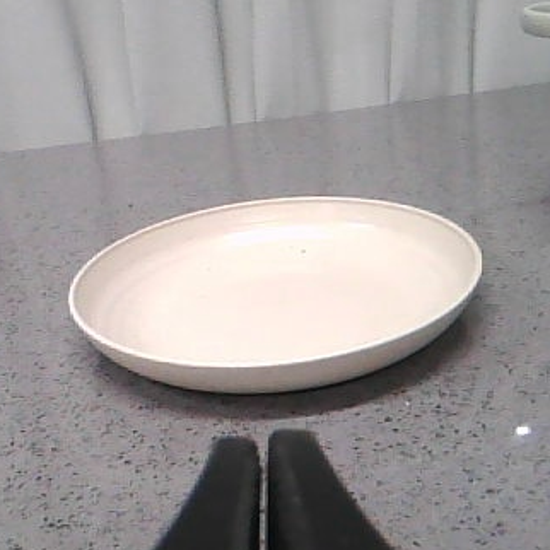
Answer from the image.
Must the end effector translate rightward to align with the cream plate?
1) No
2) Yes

2) Yes

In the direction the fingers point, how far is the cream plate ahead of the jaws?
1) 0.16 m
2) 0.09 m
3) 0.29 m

3) 0.29 m

